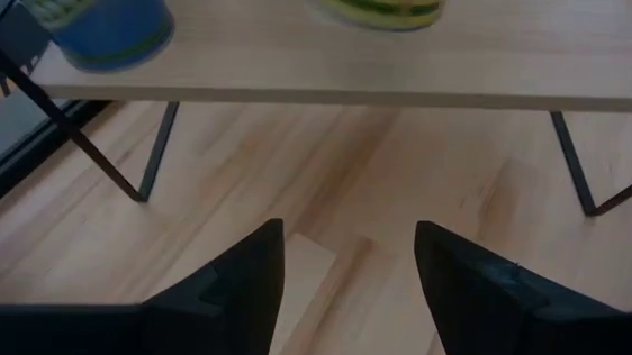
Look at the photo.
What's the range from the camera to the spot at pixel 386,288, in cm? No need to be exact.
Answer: Looking through the camera, the spot at pixel 386,288 is about 29 centimetres away.
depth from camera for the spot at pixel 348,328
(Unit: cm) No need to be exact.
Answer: The spot at pixel 348,328 appears at a camera distance of 27 centimetres.
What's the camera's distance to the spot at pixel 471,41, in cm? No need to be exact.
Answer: The distance between the lens and the spot at pixel 471,41 is 21 centimetres.
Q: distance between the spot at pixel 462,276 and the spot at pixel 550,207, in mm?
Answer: Measured point to point, the spot at pixel 462,276 and the spot at pixel 550,207 are 297 millimetres apart.
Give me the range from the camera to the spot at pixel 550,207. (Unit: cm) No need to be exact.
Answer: The z-distance from the camera to the spot at pixel 550,207 is 32 centimetres.
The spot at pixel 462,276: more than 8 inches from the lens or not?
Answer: No
